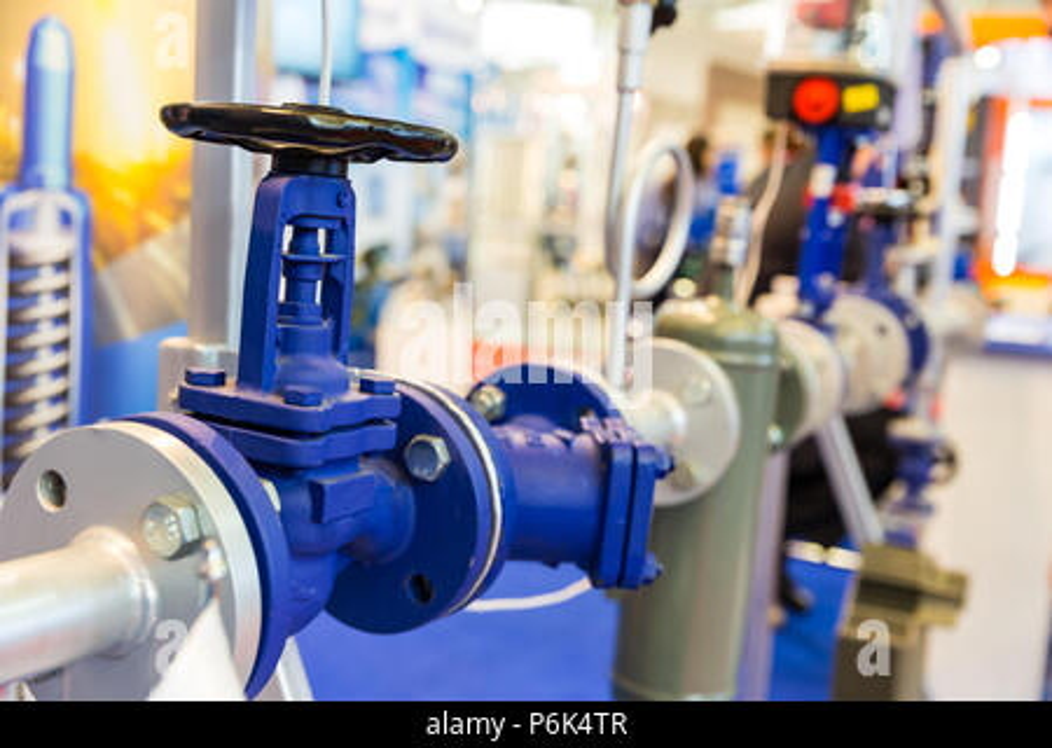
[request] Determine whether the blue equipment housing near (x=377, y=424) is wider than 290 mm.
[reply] no
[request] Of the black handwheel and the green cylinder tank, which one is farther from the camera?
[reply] The green cylinder tank is farther.
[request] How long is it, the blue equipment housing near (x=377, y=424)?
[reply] close to 303 mm
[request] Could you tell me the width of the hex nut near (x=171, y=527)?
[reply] Looks like 27 mm.
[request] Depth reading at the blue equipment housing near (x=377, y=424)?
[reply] It's roughly 915 mm from the lens.
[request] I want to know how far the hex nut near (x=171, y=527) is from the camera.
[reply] Roughly 806 mm.
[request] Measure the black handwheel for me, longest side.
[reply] 147 mm.
